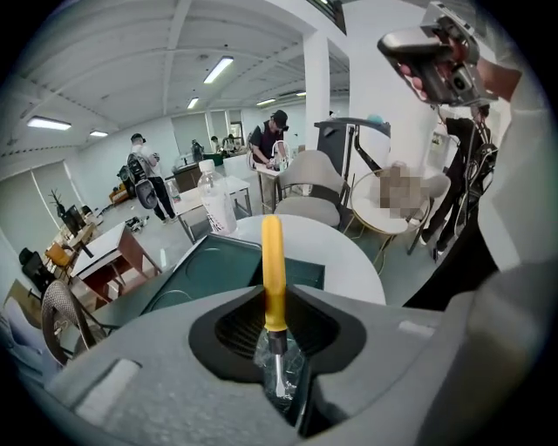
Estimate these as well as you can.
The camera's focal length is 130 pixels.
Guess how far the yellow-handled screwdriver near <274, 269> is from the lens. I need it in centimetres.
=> 10.9
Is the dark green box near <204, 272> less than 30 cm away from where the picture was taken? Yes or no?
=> yes
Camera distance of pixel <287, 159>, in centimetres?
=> 151.6
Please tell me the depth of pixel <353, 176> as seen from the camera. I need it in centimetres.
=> 106.8
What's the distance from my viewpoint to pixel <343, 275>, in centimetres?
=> 27.1
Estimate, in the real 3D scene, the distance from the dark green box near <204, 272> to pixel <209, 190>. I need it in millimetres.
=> 159
